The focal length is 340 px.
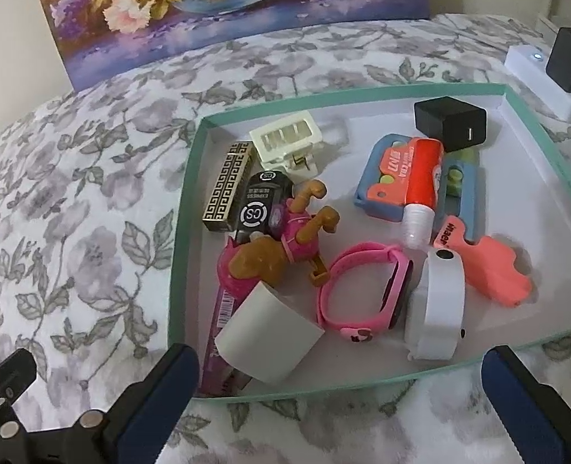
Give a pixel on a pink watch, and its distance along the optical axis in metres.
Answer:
(364, 293), 0.205 metres

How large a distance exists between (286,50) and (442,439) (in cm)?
43.4

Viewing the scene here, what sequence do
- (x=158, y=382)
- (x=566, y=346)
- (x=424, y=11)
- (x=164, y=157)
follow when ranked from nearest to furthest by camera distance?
(x=158, y=382)
(x=566, y=346)
(x=164, y=157)
(x=424, y=11)

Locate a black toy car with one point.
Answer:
[261, 210]

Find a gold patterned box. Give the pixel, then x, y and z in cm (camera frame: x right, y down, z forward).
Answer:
(227, 187), at (-4.4, -3.3, 25.3)

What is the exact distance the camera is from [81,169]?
346 mm

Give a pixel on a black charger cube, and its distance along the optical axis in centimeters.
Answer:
[451, 121], 22.3 centimeters

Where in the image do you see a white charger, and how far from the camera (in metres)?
[270, 335], 0.163 metres

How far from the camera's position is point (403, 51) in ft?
1.160

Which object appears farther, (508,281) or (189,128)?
(189,128)

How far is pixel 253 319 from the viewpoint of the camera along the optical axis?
16.2 cm

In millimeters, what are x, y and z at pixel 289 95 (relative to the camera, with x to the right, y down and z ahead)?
(1, -138, 329)

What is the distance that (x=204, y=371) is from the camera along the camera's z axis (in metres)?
0.187

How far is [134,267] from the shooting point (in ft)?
0.836

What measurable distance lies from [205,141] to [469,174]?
8.61 inches

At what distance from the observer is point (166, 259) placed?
0.252m

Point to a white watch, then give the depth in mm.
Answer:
[436, 305], 147 mm

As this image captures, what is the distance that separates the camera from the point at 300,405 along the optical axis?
0.178 m

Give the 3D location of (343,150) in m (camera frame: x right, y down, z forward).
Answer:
(0.046, -0.067, 0.272)

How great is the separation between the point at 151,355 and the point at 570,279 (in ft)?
0.975

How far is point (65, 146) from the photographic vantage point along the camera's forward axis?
38.8cm

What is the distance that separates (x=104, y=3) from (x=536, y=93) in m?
0.601

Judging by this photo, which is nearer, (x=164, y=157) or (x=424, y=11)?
(x=164, y=157)
